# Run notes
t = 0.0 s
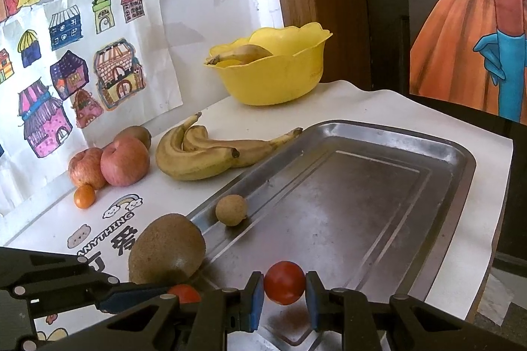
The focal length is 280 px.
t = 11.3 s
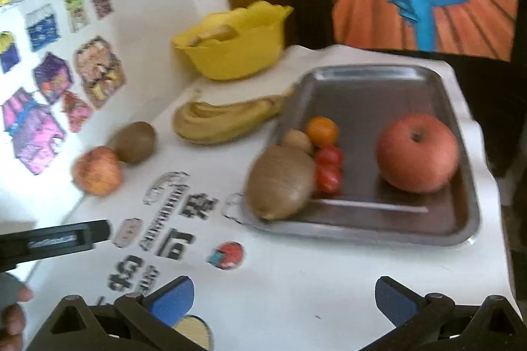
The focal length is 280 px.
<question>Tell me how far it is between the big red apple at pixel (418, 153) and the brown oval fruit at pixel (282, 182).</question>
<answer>4.3 in</answer>
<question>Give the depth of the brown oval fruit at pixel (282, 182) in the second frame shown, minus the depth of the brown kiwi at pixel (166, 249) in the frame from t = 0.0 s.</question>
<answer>1.3 in</answer>
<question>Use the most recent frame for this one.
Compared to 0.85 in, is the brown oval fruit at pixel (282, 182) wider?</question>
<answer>yes</answer>
